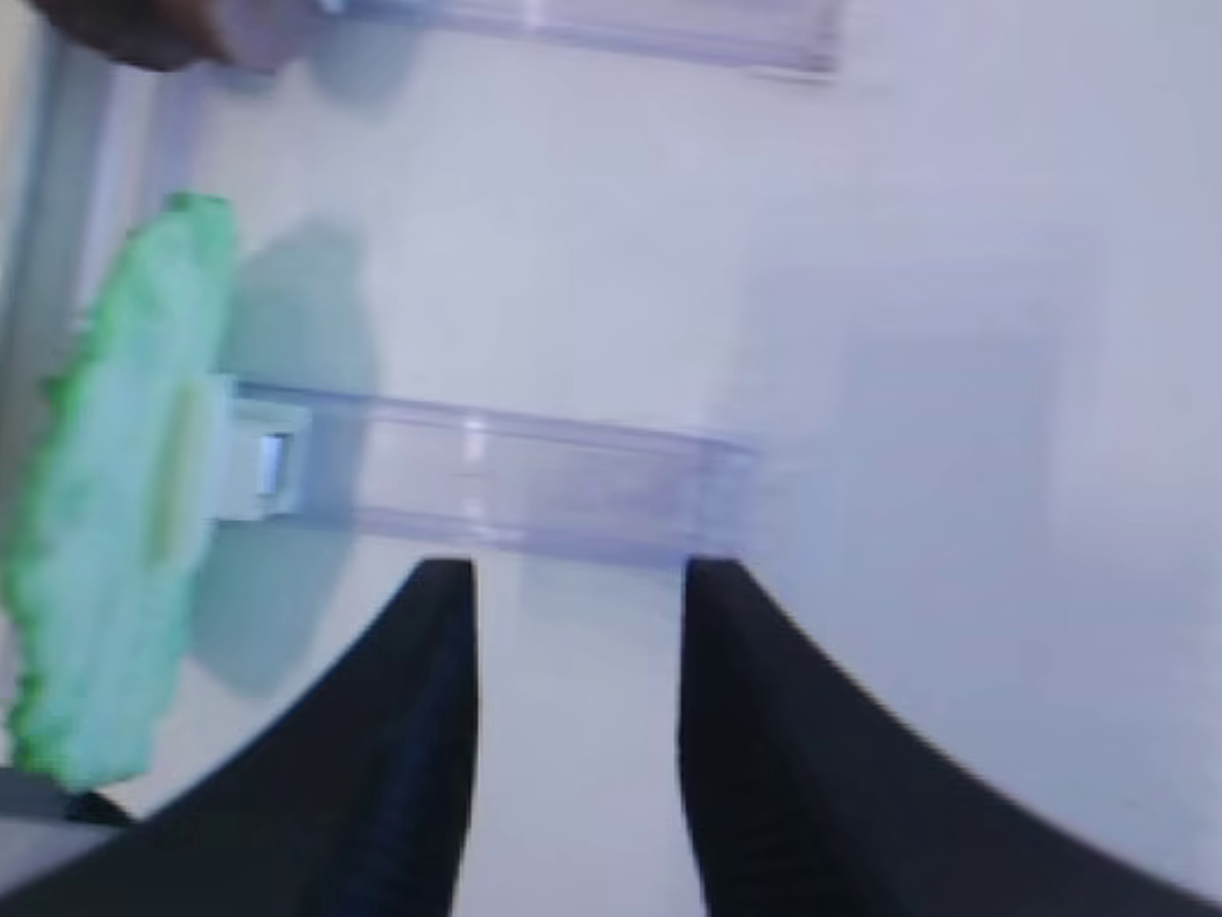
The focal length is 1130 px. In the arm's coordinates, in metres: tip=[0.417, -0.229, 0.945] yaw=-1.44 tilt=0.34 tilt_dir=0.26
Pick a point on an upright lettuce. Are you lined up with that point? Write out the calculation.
Upright lettuce: pixel (120, 493)
Going straight down, the gripper lands at: (603, 503)
Error right in the picture ≈ -0.087 m
Error up in the picture ≈ 0.011 m
Picture right, in the arm's axes = (cos(yaw), sin(yaw)) = (cos(-1.44), sin(-1.44)) = (0.130, -0.991)
Picture up, in the arm's axes = (-sin(yaw), cos(yaw)) = (0.991, 0.130)
Move = error right × picture right + error up × picture up = -0.087 × (0.130, -0.991) + 0.011 × (0.991, 0.130) = (0.000, 0.088) m
New position = tip + move = (0.417, -0.229) + (0.000, 0.088) = (0.417, -0.141) m
Distance to move = √(0.000² + 0.088²) = 0.088 m
Lined up (within 0.02 m)? 0.088 ≥ 0.02, so no
